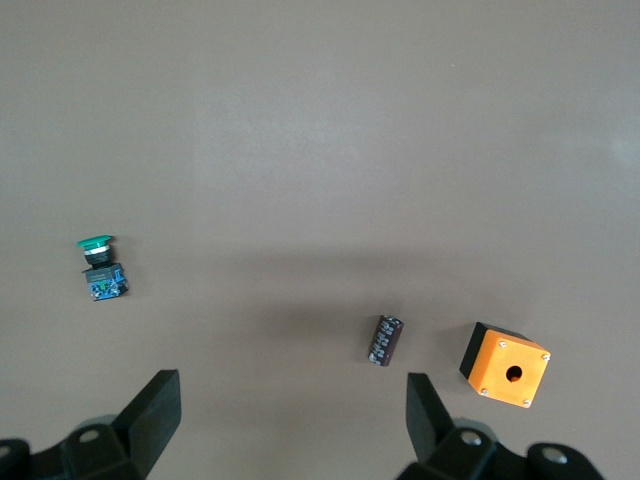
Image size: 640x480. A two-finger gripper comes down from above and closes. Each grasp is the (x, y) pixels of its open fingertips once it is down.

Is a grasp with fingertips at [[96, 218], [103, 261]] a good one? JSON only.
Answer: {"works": false, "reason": "finger_hits_object"}

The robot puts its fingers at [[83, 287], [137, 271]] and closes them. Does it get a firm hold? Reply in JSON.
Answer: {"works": true}

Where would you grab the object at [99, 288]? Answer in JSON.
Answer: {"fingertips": [[79, 271], [133, 262]]}

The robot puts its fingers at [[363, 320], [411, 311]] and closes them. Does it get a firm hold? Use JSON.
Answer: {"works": false, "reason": "slips"}

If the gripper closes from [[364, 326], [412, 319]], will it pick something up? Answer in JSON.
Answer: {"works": true}

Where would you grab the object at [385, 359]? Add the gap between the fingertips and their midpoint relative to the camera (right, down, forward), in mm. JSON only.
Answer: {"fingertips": [[367, 333], [401, 343]], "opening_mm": 49, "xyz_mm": [84, 132, 526]}

